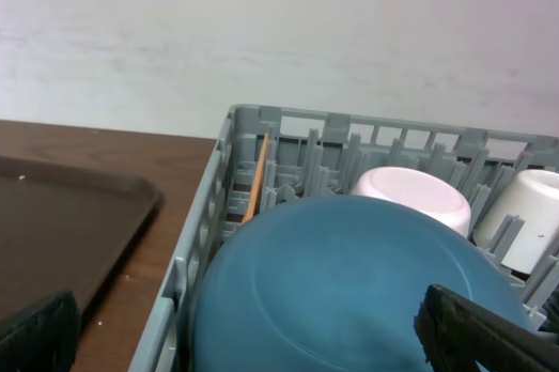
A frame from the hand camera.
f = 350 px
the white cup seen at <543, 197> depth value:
0.308 metres
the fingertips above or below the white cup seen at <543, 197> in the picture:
below
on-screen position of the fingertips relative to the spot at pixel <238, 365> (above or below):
above
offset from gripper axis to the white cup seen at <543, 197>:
right by 0.269 metres, down by 0.062 metres
